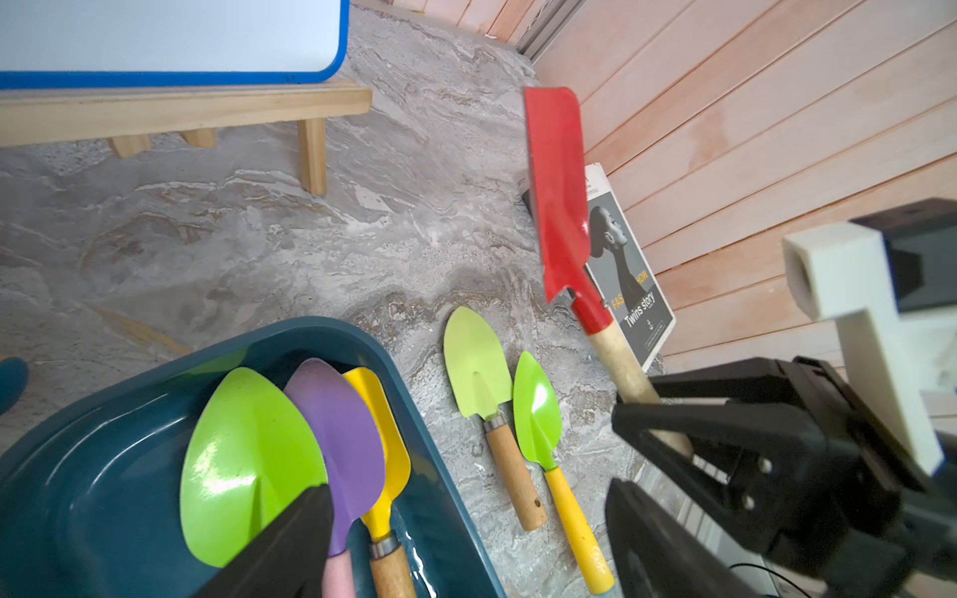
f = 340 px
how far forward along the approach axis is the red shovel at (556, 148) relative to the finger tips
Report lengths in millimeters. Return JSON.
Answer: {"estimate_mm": 111}
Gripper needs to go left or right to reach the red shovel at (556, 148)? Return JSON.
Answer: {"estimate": "right"}
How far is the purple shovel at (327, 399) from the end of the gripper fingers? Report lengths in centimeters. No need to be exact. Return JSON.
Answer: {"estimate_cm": 15}
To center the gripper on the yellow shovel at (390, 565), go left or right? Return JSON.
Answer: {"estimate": "left"}
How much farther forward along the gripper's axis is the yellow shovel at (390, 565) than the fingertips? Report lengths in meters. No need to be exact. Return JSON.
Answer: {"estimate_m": 0.06}
